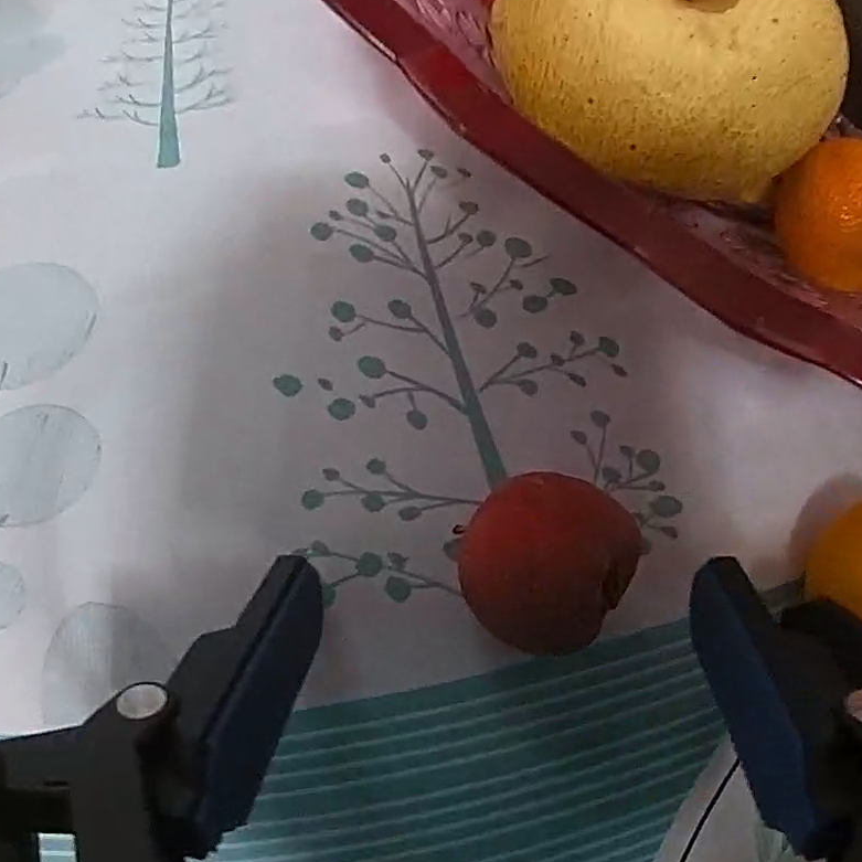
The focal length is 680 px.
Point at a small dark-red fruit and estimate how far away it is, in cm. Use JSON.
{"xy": [547, 559], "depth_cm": 11.0}
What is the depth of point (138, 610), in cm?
11.6
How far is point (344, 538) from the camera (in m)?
0.131
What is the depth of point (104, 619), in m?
0.113
